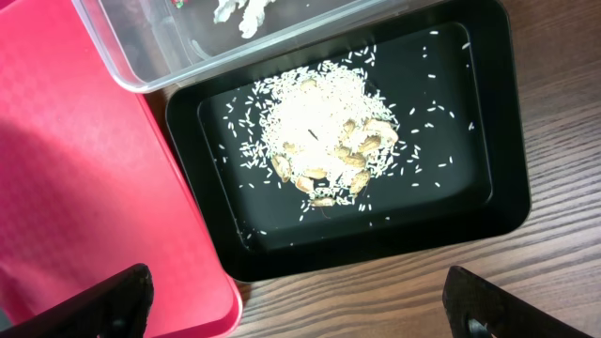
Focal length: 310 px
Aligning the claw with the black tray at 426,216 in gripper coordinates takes 4.8 inches to the right and 3.5 inches down.
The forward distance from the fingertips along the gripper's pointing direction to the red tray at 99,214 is 8.2 inches.
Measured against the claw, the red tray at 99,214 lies left.
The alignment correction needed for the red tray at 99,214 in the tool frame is 8.7 inches to the left and 4.5 inches down.
